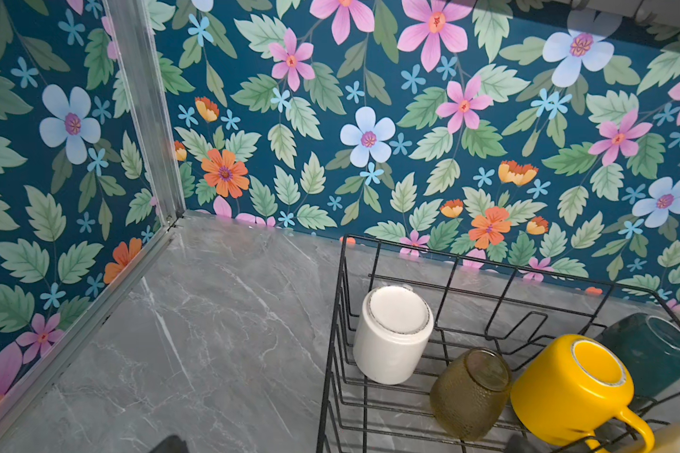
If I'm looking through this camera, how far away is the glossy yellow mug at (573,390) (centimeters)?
approximately 31 centimeters

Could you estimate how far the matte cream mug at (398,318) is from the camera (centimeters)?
approximately 35 centimeters

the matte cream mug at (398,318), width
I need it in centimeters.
approximately 8 centimeters

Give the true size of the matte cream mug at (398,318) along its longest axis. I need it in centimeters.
approximately 11 centimeters

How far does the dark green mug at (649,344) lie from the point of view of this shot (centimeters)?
approximately 35 centimeters

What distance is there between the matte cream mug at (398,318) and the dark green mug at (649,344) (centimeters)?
approximately 27 centimeters

